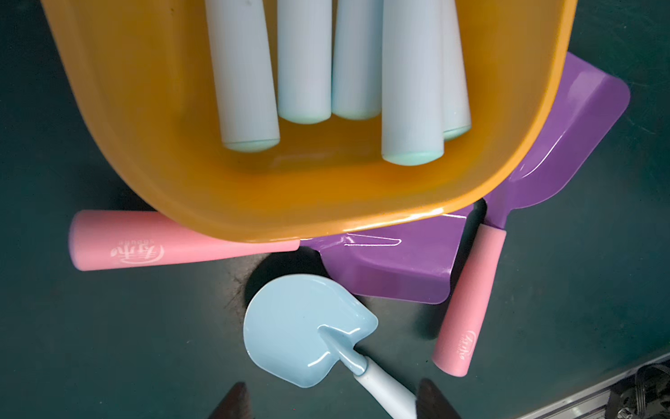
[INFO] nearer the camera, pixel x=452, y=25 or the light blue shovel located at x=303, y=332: pixel x=452, y=25
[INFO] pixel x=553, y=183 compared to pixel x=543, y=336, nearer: pixel x=553, y=183
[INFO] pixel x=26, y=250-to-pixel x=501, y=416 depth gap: 6.6 inches
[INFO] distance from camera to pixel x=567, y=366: 12.5 inches
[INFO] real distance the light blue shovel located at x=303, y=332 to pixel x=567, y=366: 11.7 inches
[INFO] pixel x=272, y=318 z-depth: 7.4 inches
